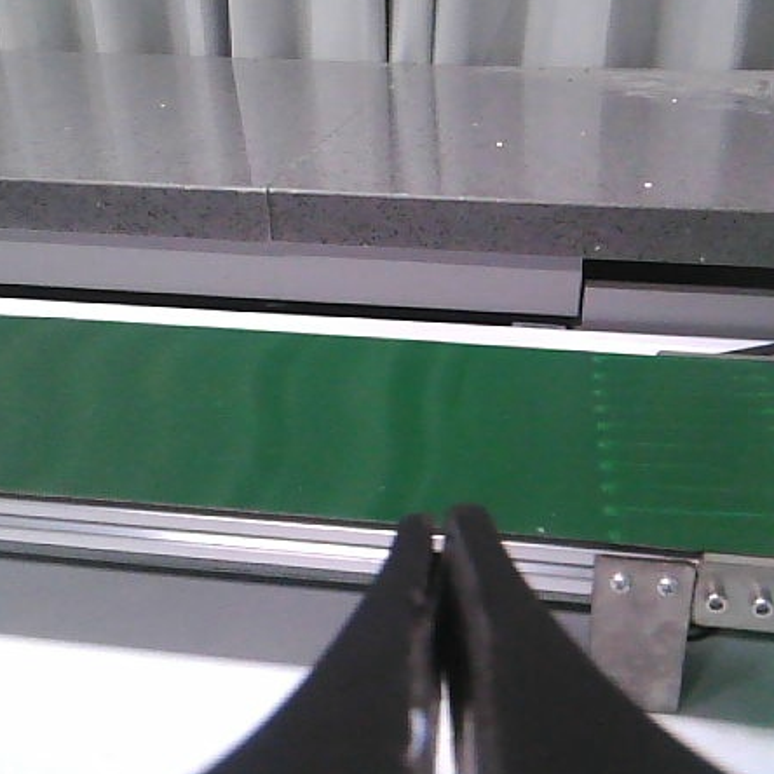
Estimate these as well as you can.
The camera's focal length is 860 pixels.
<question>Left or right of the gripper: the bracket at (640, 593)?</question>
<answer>right</answer>
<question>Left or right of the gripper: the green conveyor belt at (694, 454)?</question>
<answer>right</answer>
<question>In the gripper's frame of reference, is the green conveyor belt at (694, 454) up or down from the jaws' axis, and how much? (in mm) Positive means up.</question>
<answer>-95</answer>
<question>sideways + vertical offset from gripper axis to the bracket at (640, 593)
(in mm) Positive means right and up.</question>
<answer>67, -116</answer>
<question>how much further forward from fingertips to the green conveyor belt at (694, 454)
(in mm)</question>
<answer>216</answer>
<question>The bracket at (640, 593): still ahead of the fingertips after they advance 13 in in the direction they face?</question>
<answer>No</answer>
